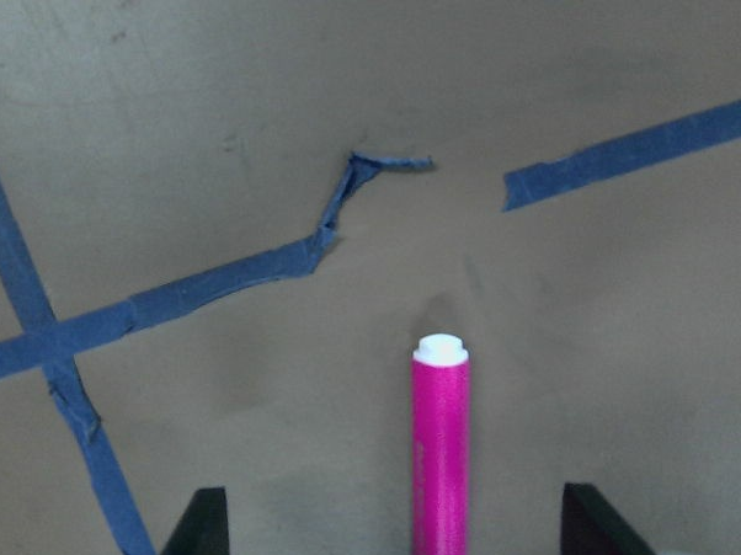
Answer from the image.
Compute the distance between the fingertips and the pink pen seen at (x=441, y=366). (in millimeters)
The pink pen seen at (x=441, y=366) sits 42 millimetres from the gripper's fingertips.
